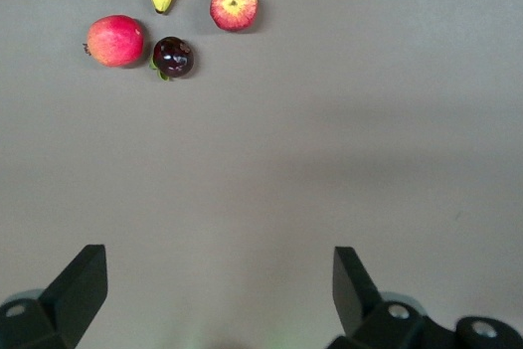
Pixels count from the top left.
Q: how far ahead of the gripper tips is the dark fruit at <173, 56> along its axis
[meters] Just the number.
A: 0.404
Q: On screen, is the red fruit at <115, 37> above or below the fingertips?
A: above
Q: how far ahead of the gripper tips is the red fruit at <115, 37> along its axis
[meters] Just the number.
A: 0.390
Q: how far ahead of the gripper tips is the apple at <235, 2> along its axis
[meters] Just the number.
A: 0.387
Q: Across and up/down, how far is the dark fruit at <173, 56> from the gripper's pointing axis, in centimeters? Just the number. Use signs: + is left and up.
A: (9.2, 12.0)
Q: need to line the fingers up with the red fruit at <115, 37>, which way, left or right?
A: left
